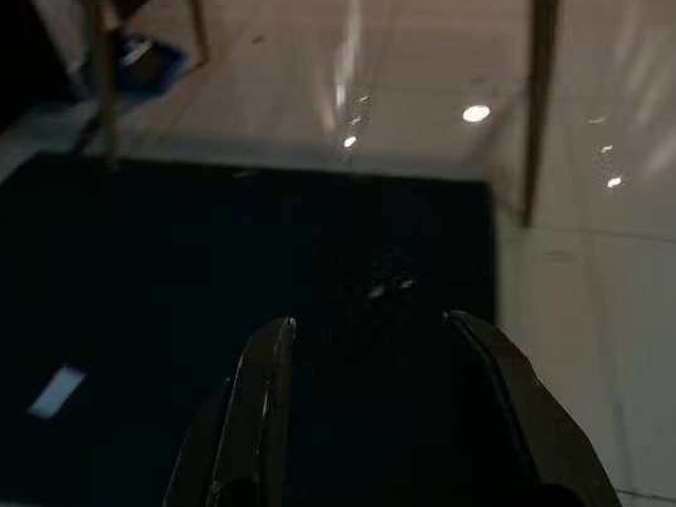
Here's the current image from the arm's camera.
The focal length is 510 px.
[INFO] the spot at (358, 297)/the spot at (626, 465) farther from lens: The spot at (358, 297)
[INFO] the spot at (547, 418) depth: 7.5 cm
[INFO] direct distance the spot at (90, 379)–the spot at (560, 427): 100.0 cm
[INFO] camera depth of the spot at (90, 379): 92.4 cm
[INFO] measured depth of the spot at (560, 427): 7.3 cm
